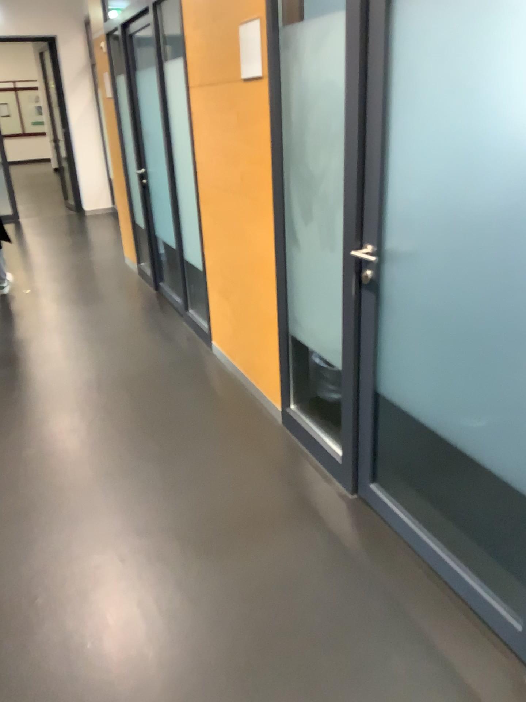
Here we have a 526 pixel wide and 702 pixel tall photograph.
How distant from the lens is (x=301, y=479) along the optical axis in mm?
2447

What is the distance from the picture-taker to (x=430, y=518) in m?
2.15

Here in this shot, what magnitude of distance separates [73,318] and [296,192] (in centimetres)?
270

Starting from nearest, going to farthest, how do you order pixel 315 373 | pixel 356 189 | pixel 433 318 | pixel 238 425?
pixel 433 318 < pixel 356 189 < pixel 315 373 < pixel 238 425

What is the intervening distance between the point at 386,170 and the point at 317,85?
45 centimetres

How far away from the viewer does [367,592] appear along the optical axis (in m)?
1.87

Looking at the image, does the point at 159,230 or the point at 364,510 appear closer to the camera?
the point at 364,510

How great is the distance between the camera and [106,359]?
3715 mm

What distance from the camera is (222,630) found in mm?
1759

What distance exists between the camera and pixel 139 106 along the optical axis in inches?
180

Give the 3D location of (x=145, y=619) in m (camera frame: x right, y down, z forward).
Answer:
(-0.36, 0.86, 1.81)

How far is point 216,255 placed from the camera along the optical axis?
10.9ft

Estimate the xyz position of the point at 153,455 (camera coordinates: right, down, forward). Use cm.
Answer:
(-50, 52, 268)

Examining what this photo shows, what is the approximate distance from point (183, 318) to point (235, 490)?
2120 millimetres

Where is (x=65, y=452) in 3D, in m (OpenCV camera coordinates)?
(-0.93, 0.52, 2.73)

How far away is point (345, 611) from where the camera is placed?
180 cm

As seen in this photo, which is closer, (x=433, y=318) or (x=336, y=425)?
(x=433, y=318)

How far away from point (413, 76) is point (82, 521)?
194 cm

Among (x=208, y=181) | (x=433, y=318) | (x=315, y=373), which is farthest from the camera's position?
(x=208, y=181)

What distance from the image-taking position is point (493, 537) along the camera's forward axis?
6.80ft

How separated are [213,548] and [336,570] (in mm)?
449

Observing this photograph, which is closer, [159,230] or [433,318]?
[433,318]

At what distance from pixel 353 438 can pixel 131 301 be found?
3010 mm
